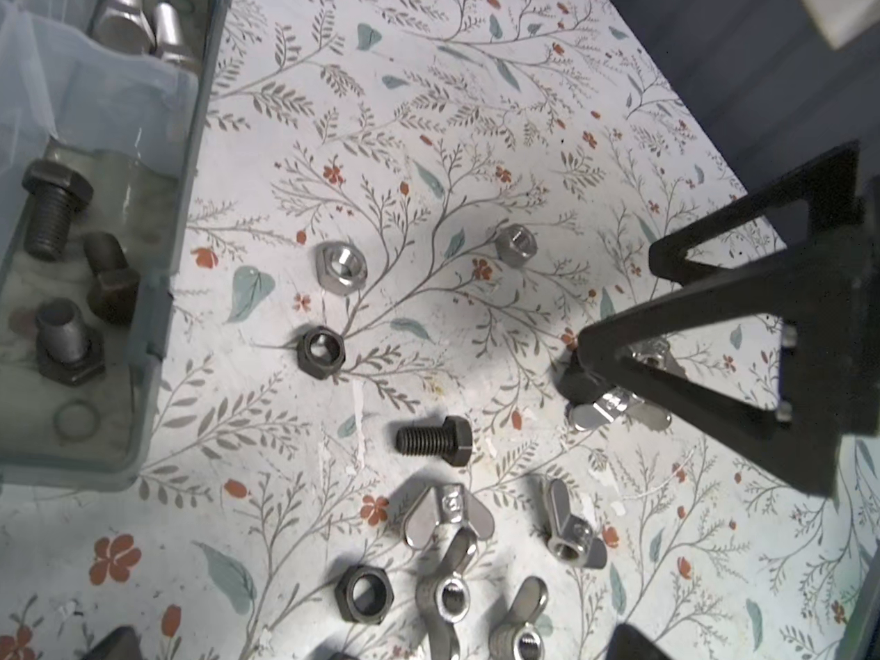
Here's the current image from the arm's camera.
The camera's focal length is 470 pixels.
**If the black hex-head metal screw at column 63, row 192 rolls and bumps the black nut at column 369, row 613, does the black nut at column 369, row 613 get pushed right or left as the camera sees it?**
right

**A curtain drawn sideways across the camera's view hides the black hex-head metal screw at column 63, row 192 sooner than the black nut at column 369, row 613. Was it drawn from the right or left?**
left

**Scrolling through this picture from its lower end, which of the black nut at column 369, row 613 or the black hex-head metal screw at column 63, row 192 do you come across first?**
the black nut

